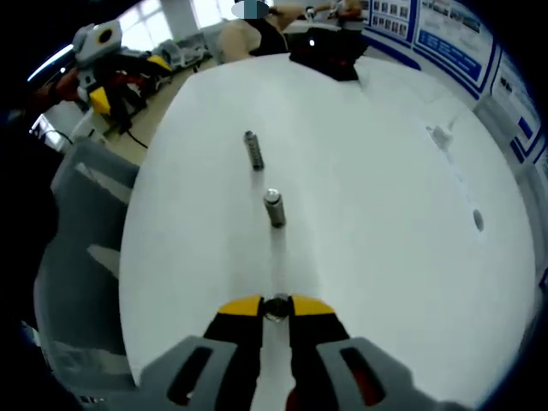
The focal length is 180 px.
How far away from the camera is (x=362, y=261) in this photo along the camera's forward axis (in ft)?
0.55

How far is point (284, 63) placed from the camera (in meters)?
0.40

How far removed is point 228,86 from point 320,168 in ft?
1.13

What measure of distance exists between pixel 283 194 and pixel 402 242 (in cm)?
15.2

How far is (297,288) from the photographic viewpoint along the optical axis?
0.533 ft

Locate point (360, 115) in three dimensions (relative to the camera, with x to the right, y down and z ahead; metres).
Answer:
(0.149, -0.174, 0.263)

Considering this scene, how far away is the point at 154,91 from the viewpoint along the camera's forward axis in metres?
2.40

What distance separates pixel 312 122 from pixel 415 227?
21.7 cm

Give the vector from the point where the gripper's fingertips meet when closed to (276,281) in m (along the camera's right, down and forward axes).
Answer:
(-0.005, 0.006, 0.043)

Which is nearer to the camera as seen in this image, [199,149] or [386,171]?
[386,171]

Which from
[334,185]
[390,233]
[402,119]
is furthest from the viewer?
[402,119]

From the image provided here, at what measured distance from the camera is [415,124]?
0.25 m

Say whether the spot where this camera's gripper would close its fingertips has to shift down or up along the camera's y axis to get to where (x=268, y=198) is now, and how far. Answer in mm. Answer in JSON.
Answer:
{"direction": "up", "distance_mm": 73}

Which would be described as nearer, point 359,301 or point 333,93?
point 359,301

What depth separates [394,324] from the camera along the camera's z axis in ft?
0.43

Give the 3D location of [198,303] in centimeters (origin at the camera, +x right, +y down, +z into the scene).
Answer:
(-8.5, 9.8, 16.3)

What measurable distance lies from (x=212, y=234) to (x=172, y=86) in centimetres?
369.7

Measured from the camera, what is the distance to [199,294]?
16.7cm

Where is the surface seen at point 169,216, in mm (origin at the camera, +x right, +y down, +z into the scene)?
(-144, 5, 212)

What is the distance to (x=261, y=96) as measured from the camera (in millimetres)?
311

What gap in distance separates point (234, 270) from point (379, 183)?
0.20 metres

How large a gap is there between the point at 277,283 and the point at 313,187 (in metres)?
0.12

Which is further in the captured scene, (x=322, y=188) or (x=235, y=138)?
(x=235, y=138)

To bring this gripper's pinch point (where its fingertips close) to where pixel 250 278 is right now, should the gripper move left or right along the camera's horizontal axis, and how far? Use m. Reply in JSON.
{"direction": "left", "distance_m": 0.031}

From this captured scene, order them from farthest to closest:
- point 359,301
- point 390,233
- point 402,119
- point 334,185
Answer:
point 402,119
point 334,185
point 390,233
point 359,301

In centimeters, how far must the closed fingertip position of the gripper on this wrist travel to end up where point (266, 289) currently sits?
4.4

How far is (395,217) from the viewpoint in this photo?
7.15 inches
